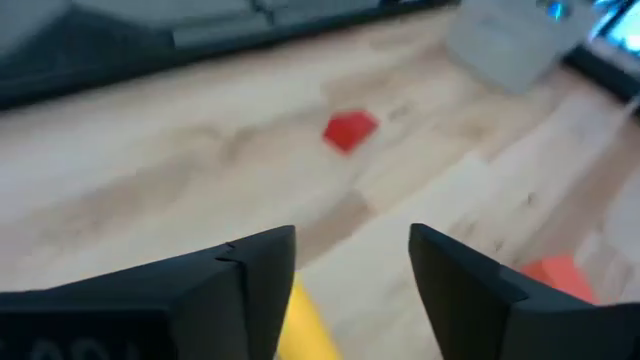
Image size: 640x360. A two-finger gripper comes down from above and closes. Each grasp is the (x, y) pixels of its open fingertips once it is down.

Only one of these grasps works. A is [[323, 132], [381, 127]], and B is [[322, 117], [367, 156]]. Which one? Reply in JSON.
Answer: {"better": "B", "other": "slips"}

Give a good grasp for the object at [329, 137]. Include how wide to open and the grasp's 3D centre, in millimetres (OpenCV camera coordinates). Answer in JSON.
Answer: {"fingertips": [[328, 112], [379, 148]], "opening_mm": 62, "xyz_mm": [29, -51, 310]}

